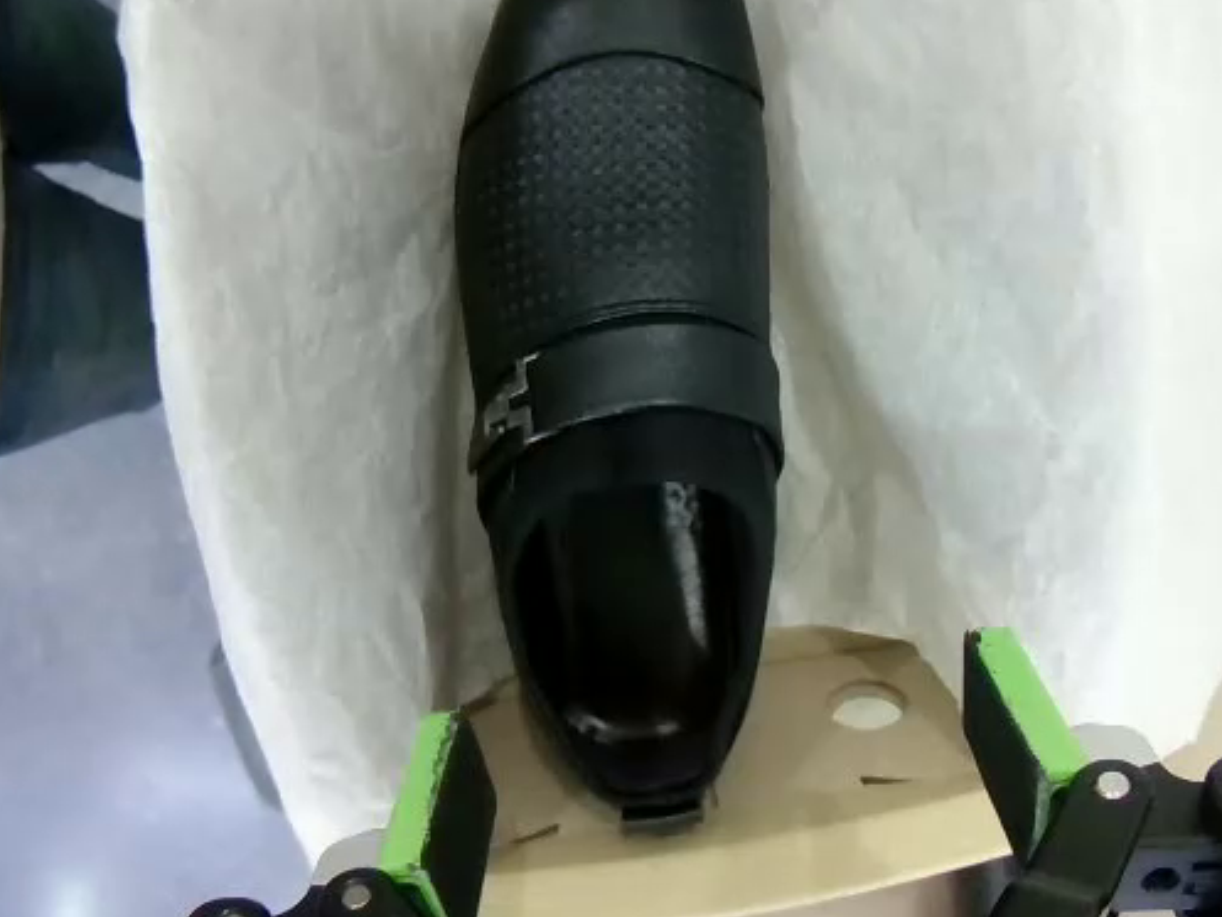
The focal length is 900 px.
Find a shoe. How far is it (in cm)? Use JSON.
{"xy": [611, 175], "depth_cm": 20.9}
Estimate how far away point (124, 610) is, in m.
1.264
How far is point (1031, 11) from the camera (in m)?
0.173
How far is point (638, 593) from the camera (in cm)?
21.8
